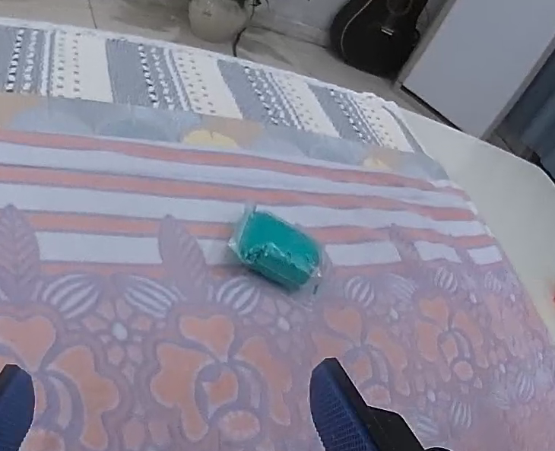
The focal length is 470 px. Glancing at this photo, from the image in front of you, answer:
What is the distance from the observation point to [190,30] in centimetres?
151.1

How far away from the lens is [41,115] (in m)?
0.295

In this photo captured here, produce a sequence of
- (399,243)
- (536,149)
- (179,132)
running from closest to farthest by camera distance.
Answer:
(179,132) → (399,243) → (536,149)

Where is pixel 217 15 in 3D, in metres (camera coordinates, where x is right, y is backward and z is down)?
(-0.168, -1.425, -0.689)

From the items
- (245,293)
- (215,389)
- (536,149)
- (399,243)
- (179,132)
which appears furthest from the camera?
(536,149)

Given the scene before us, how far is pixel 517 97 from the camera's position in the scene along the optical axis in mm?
1844

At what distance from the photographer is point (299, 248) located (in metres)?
0.296

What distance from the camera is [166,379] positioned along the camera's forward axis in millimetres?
214

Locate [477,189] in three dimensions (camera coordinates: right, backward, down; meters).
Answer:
(0.278, -0.604, -0.050)

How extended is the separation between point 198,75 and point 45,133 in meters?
0.197

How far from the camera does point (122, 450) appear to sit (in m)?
0.179

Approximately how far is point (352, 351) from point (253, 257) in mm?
87

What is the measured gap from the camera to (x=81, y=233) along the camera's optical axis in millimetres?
246

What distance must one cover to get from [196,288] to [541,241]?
0.585 m

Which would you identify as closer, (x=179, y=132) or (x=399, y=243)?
(x=179, y=132)

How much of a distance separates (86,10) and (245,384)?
1446 millimetres

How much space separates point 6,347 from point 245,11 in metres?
1.492

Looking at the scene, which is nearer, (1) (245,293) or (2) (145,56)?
(1) (245,293)

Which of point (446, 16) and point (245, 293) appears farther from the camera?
point (446, 16)

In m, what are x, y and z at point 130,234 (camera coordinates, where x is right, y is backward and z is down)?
(-0.085, -0.263, 0.005)

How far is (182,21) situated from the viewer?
5.037 feet

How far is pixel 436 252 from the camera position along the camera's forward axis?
41.4 centimetres

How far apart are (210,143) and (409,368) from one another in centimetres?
22.5
